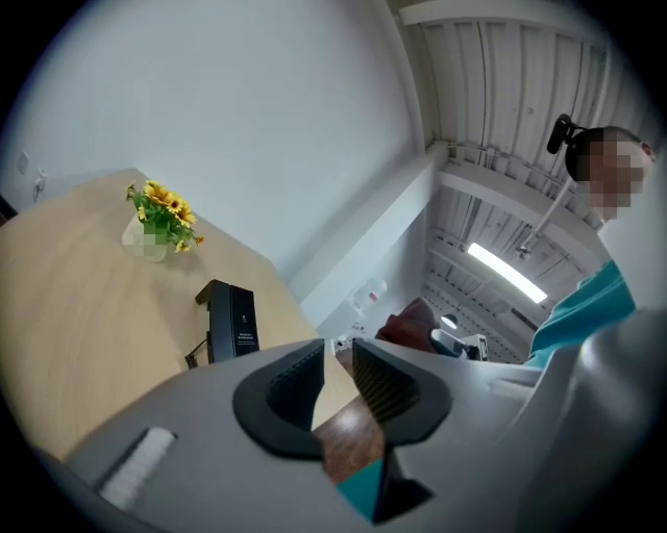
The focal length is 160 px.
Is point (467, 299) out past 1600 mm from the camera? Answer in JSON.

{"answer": true}

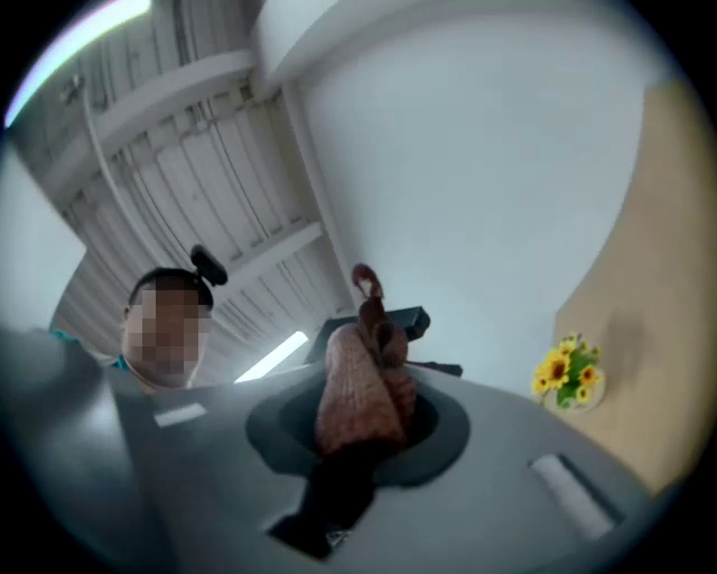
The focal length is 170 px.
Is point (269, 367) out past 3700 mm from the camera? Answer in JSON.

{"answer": false}

